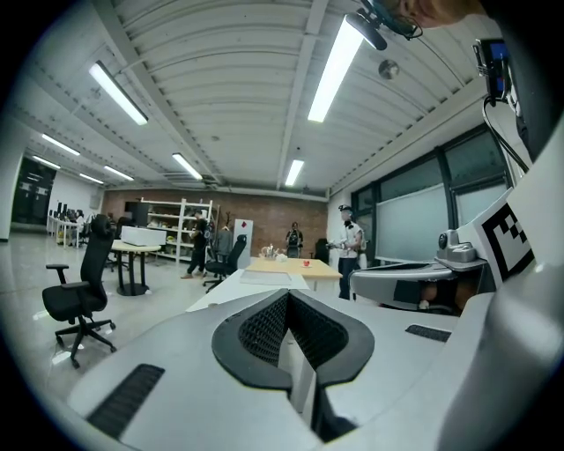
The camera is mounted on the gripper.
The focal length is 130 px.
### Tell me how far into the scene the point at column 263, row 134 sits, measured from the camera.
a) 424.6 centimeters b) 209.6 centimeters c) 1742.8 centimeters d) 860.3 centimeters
b

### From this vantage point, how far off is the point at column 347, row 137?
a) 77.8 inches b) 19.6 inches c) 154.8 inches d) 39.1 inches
a

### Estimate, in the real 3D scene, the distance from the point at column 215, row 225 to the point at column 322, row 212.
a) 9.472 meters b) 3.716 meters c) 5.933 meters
b

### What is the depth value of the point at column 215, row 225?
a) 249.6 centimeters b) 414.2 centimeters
b

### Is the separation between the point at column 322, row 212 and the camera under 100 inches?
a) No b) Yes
a

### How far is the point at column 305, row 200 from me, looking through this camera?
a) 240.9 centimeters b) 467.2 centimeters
b

